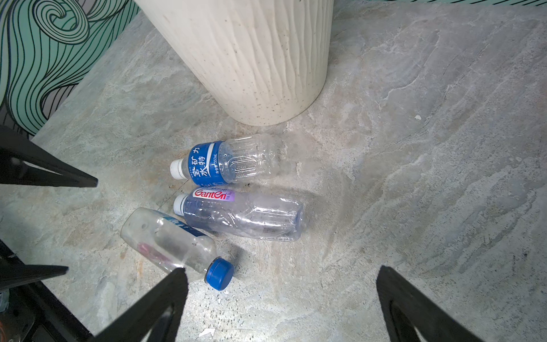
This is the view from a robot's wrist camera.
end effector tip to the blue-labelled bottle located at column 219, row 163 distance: 20 centimeters
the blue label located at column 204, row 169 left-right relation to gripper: Left
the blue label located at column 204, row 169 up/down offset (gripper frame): Down 3 centimeters
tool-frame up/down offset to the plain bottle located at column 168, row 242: Down 10 centimeters
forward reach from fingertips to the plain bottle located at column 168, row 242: 12 centimeters
